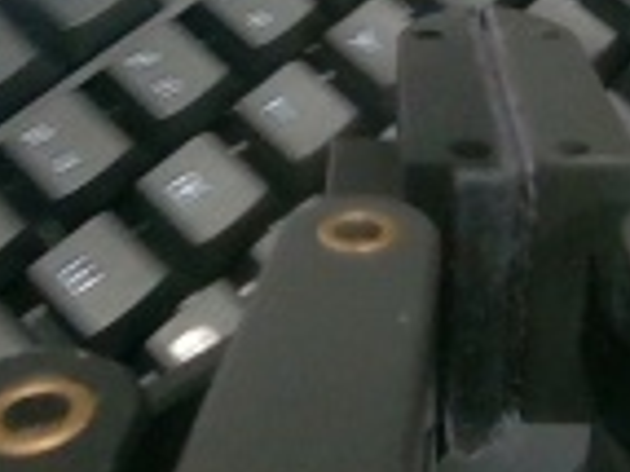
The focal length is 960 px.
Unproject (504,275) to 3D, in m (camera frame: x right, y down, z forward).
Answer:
(0.016, 0.003, 0.082)

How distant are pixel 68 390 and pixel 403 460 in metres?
0.023

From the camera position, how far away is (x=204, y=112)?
148mm

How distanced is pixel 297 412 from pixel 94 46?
10.7cm

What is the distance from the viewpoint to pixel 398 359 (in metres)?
0.063

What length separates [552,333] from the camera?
0.278ft

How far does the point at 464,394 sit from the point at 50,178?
0.252ft

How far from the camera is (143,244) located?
0.138 metres

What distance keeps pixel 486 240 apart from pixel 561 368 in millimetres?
16

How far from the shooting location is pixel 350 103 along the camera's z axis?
148 millimetres

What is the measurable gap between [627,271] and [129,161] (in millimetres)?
88

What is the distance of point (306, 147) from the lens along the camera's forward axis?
5.60 inches

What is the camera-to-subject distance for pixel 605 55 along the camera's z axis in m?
0.153

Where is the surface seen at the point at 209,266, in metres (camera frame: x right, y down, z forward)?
(-0.015, 0.004, 0.138)

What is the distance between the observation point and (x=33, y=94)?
0.150m

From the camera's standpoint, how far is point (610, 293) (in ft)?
0.250

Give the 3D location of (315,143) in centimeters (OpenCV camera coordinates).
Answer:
(0.0, -1.4, 14.3)
